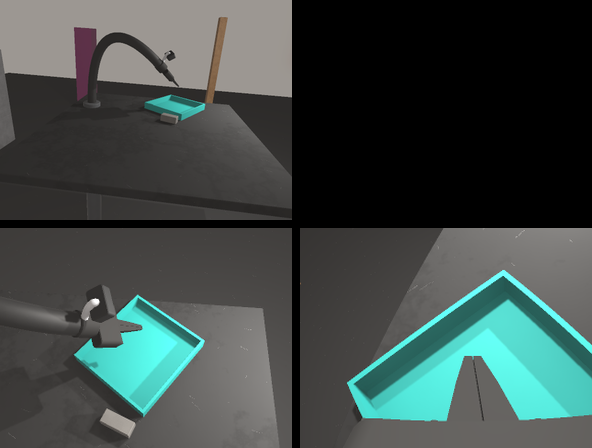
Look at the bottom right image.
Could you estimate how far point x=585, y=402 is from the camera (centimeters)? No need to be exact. Approx. 25 centimeters
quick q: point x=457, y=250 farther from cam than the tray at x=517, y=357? Yes
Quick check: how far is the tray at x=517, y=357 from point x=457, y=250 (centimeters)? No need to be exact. Approx. 21 centimeters
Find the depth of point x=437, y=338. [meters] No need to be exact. Approx. 0.33 meters
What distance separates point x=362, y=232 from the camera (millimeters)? Approx. 2204 millimeters
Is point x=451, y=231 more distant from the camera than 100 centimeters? No
